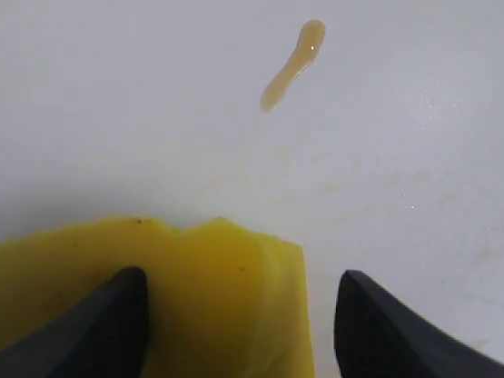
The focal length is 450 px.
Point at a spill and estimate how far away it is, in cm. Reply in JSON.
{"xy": [292, 66], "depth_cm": 18.9}
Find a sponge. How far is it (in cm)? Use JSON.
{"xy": [211, 263], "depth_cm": 12.0}
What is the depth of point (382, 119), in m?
0.179
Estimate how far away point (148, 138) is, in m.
0.191
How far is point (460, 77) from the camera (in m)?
0.179
